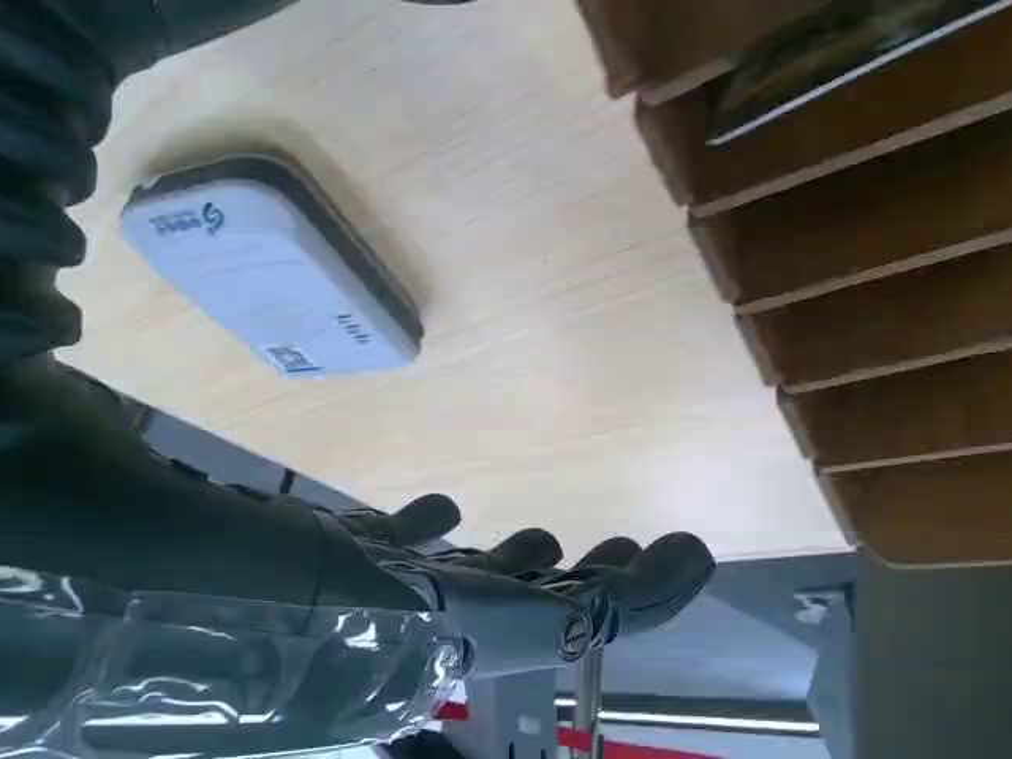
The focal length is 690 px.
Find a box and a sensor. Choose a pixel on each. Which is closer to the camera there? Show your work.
Box: at (1009, 285), depth ≈ 15.7 cm
Sensor: at (266, 261), depth ≈ 30.7 cm
Comparison: 15.7 < 30.7
Closer to the camera: box
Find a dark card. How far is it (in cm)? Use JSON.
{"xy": [837, 48], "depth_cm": 10.4}
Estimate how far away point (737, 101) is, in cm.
11.6
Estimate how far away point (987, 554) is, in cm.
17.9
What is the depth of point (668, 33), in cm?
15.0
